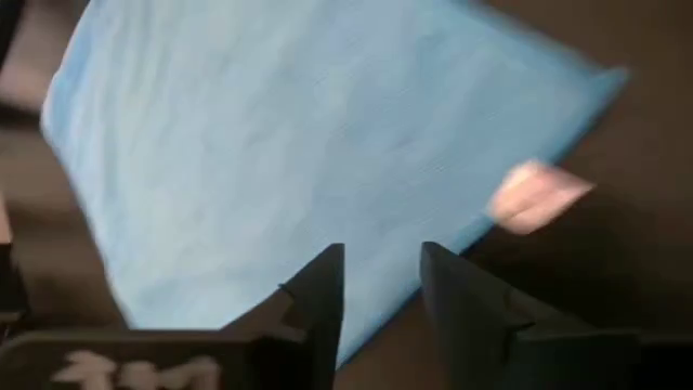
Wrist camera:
Q1. What depth would a depth sensor at the camera report for the spot at pixel (83, 301)?
A1. 313 millimeters

Q2. What depth would a depth sensor at the camera report for the spot at pixel (315, 235)?
A2. 180 millimeters

Q3. What depth would a depth sensor at the camera report for the spot at pixel (501, 200)?
A3. 133 millimeters

Q4. What depth would a depth sensor at the camera report for the spot at pixel (430, 336)?
A4. 148 millimeters

Q5. What depth would a depth sensor at the camera report for the spot at pixel (615, 59)?
A5. 118 millimeters

Q6. What depth would a depth sensor at the camera report for the spot at pixel (51, 60)?
A6. 382 millimeters

Q7. In this picture, how far from the camera is the spot at pixel (653, 114)?
A7. 112 millimeters

Q8. Report the point-to-point distance between the spot at pixel (430, 336) and the spot at pixel (83, 301).
A8. 321 millimeters

